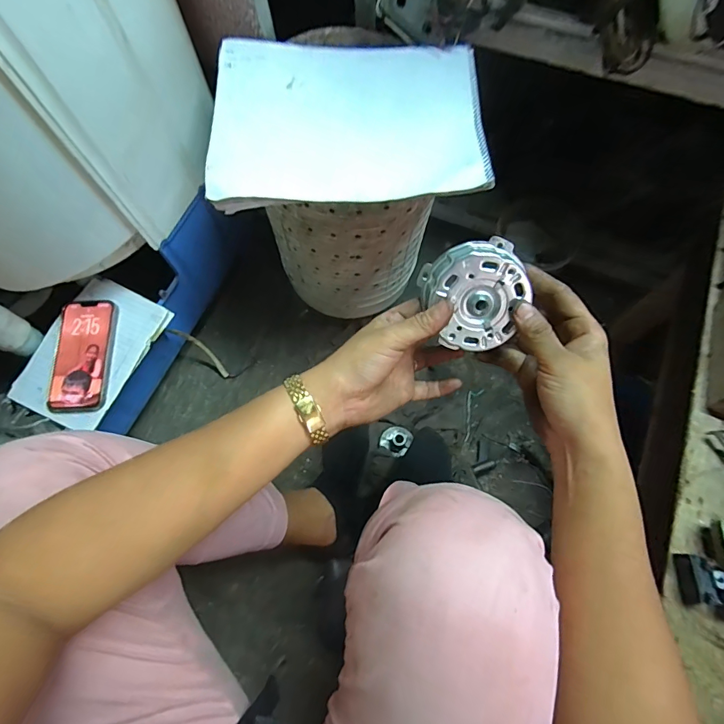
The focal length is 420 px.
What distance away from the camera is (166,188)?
586 mm

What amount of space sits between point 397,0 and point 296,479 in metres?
0.688

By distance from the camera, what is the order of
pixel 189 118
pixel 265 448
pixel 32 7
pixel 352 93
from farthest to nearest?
pixel 189 118
pixel 352 93
pixel 32 7
pixel 265 448

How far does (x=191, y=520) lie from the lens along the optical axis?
0.869 feet

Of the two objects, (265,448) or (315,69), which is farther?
(315,69)

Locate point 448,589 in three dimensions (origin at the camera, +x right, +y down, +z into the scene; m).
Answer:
(0.044, 0.115, 0.210)

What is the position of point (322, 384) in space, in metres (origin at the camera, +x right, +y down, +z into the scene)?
(-0.029, 0.016, 0.303)

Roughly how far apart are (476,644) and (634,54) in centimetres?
59.8

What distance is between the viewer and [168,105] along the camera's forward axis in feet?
1.775

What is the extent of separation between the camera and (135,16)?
0.462m

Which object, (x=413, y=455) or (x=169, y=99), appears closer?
(x=169, y=99)

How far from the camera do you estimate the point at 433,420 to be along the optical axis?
0.728 m

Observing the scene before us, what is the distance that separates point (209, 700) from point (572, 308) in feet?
1.457

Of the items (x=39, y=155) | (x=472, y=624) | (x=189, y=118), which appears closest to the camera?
(x=472, y=624)

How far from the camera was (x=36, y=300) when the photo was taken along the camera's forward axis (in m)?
0.690

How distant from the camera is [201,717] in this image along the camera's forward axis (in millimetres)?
345

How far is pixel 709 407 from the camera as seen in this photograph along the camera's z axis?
1.354ft

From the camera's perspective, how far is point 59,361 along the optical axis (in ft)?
1.957

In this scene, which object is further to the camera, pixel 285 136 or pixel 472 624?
pixel 285 136

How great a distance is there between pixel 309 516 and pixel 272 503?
89 millimetres

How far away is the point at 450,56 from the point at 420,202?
0.173 metres

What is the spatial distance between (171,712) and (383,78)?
674 millimetres

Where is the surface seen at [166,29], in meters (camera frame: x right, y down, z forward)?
(-0.237, -0.402, 0.503)
